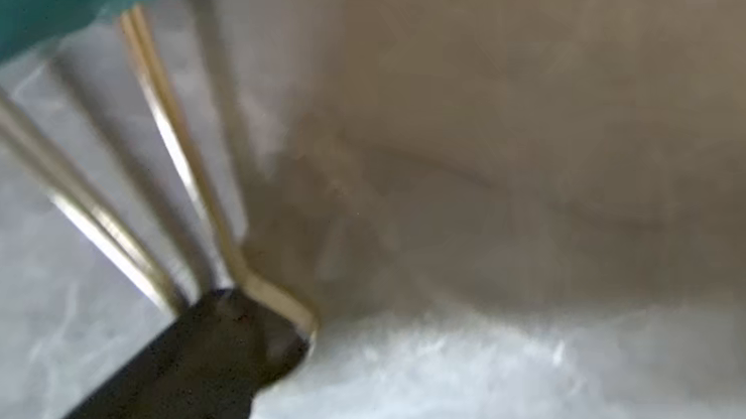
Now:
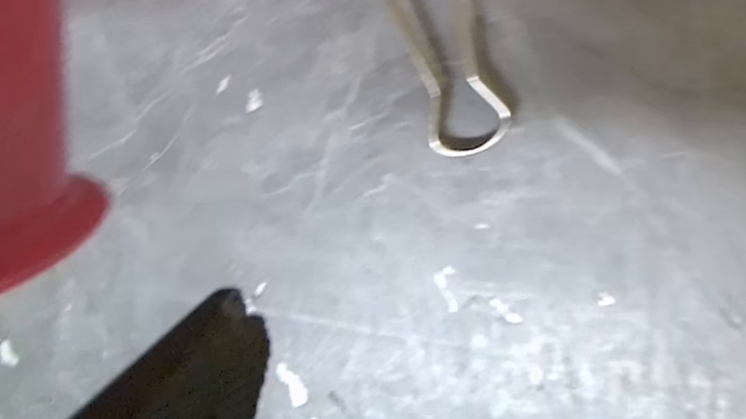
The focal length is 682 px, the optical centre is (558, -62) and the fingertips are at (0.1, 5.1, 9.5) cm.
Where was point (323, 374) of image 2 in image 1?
out of view
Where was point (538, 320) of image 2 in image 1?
out of view
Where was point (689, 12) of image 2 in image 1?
[634, 101]
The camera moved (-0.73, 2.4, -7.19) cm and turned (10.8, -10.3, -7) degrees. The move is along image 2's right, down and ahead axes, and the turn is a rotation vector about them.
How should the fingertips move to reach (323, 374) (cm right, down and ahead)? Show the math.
Same point in image 1: out of view, so can't triangulate
Depth by eye ≈ 17.0 cm
Right of the camera ≈ -5.9 cm
Down from the camera ≈ 10.2 cm
From the fingertips = (right, down, depth) - fingertips = (-5.9, 10.2, 17.0) - (0.1, 5.1, 9.5) = (-6.0, 5.1, 7.5) cm
Would closing now pinch that exact spot? no
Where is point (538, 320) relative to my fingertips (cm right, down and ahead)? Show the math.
Same point in image 1: out of view, so can't triangulate
Depth by eye ≈ 16.0 cm
Right of the camera ≈ -0.5 cm
Down from the camera ≈ 8.4 cm
From the fingertips = (right, down, depth) - fingertips = (-0.5, 8.4, 16.0) - (0.1, 5.1, 9.5) = (-0.6, 3.3, 6.5) cm
Would closing now pinch that exact spot? no
